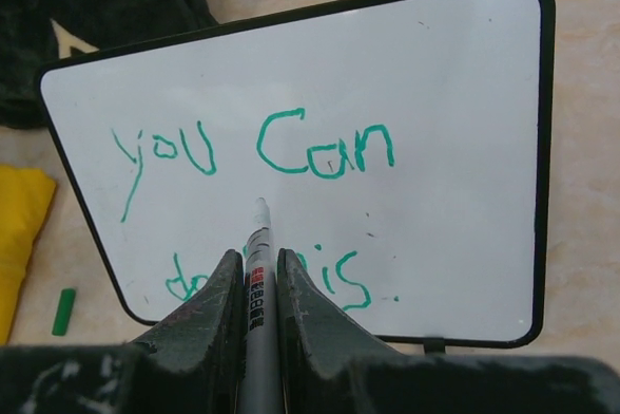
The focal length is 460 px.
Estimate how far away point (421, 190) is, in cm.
24.6
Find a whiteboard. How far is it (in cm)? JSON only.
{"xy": [355, 109], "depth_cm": 23.8}
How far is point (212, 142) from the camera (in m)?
0.27
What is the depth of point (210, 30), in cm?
24.2
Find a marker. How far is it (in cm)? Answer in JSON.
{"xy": [258, 410], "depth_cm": 8.2}
